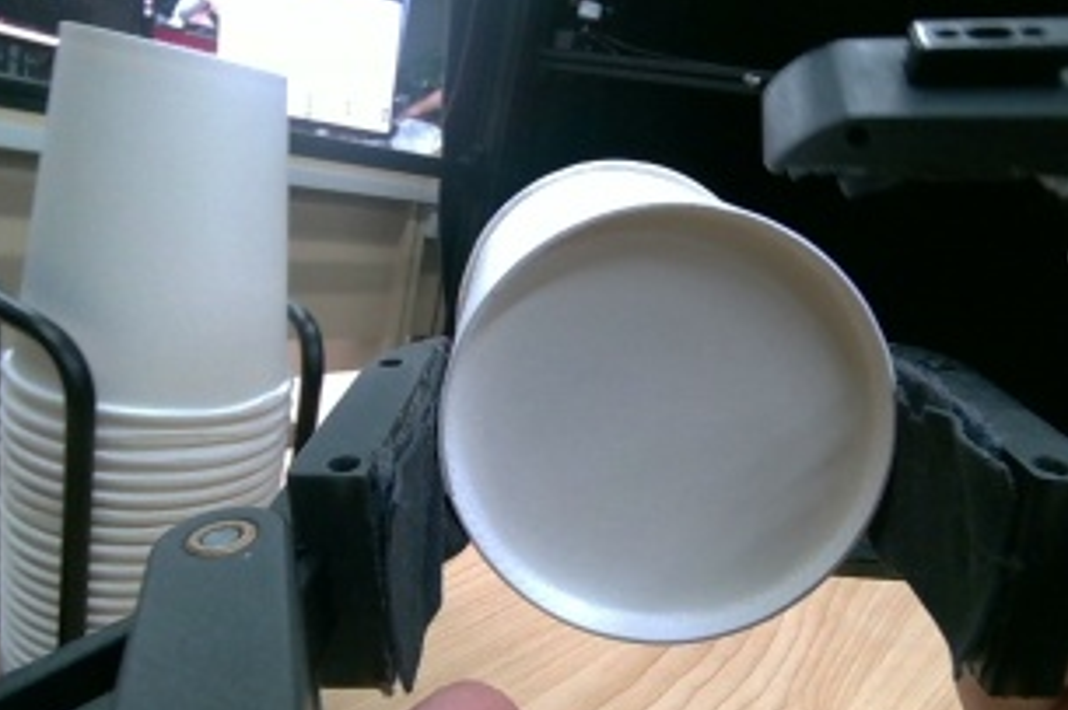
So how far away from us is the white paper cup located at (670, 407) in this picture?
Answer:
0.096 m.
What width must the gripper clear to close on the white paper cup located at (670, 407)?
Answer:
0.056 m.
